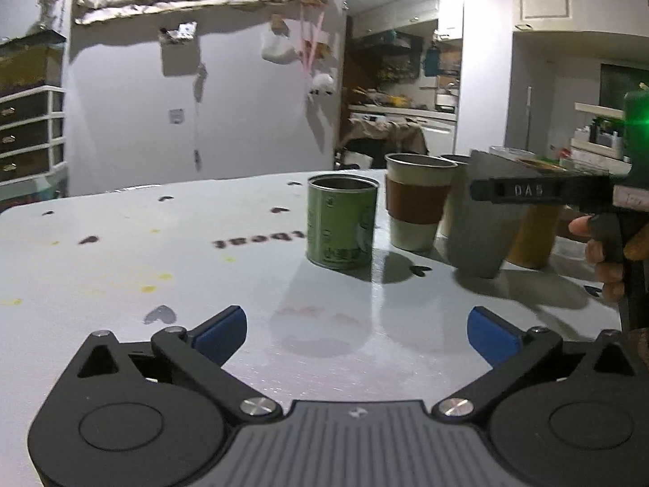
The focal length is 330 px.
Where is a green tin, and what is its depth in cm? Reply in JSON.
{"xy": [341, 221], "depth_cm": 30.8}
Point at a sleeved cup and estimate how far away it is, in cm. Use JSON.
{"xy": [418, 201], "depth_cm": 34.9}
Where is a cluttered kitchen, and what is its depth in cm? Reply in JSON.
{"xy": [403, 92], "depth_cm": 320.9}
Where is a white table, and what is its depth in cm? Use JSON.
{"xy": [133, 262], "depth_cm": 29.5}
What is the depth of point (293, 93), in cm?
121.1
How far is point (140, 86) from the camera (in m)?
0.925
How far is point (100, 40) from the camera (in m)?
0.772
